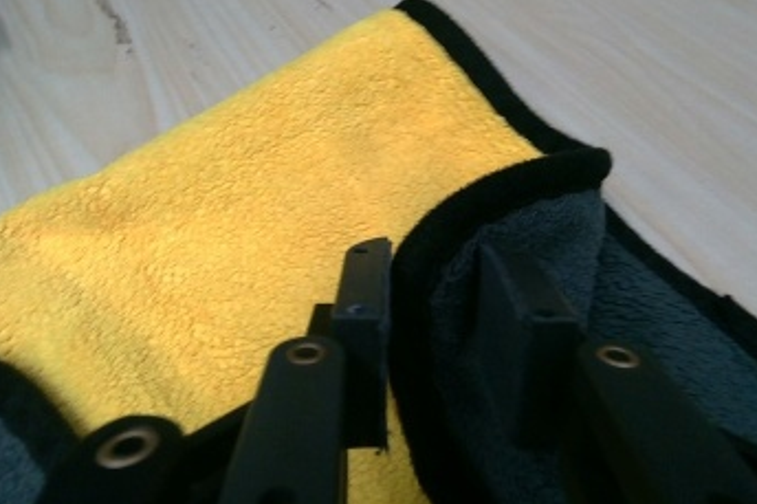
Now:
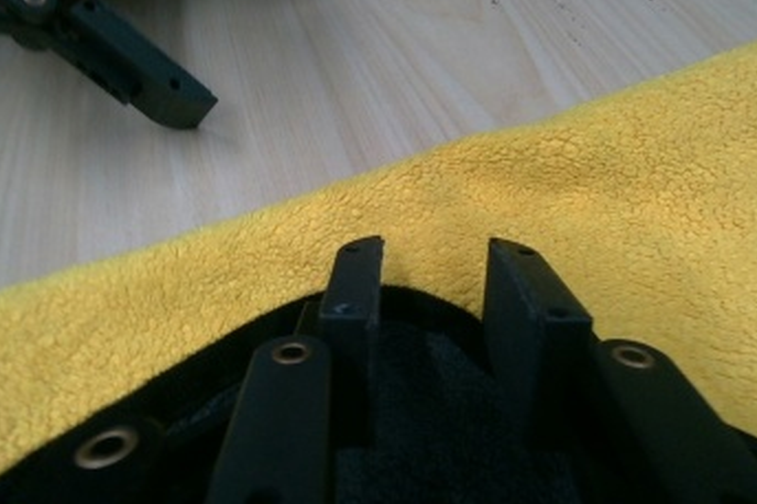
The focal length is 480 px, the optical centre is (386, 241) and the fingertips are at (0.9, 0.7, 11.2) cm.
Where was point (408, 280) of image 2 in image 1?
out of view
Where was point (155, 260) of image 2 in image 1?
out of view
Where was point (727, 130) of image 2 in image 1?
[249, 145]
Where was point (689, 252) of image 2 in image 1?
[216, 263]
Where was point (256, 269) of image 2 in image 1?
out of view
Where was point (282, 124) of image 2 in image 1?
out of view
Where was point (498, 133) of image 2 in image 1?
[50, 191]
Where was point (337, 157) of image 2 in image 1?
out of view
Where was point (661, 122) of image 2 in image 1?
[184, 150]
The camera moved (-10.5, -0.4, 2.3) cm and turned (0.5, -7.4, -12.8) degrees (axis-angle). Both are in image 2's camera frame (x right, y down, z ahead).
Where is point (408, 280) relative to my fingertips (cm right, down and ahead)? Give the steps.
Same point in image 1: out of view, so can't triangulate
Depth ≈ 9.4 cm
Right of the camera = (x - centre x) · depth / focal length = (408 - 386) · 9.4 / 480 = 0.4 cm
Down from the camera = (y - centre y) · depth / focal length = (280 - 241) · 9.4 / 480 = 0.8 cm
Offset = (right, down, depth) - fingertips = (0.4, 0.8, 9.4) - (0.9, 0.7, 11.2) = (-0.5, 0.1, -1.8) cm
Between the fingers? yes
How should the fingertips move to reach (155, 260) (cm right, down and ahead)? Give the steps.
Same point in image 1: out of view, so can't triangulate
Depth ≈ 11.3 cm
Right of the camera = (x - centre x) · depth / focal length = (155 - 386) · 11.3 / 480 = -5.4 cm
Down from the camera = (y - centre y) · depth / focal length = (260 - 241) · 11.3 / 480 = 0.4 cm
Offset = (right, down, depth) - fingertips = (-5.4, 0.4, 11.3) - (0.9, 0.7, 11.2) = (-6.3, -0.3, 0.1) cm
Between the fingers? no
